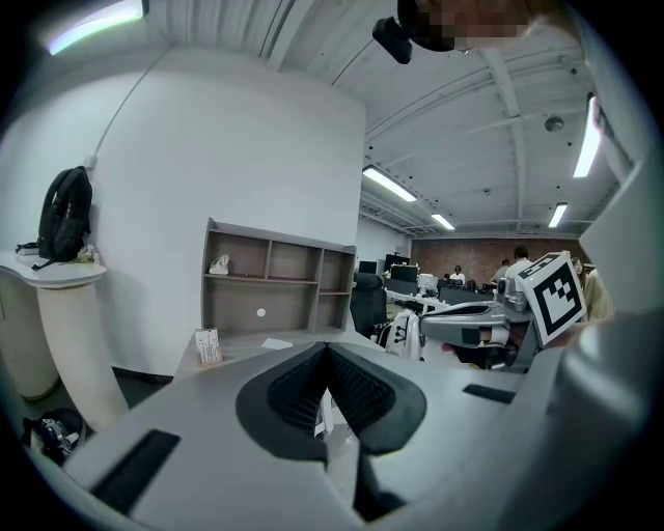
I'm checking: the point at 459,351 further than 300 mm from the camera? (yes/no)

no

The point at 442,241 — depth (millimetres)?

4793 mm

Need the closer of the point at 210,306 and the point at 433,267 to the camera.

the point at 210,306

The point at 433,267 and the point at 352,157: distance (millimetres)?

5245 mm

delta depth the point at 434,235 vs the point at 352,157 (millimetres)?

3853 mm

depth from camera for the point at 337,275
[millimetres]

1145 mm

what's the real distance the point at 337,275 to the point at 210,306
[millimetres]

841 mm

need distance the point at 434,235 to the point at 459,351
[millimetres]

6137 mm

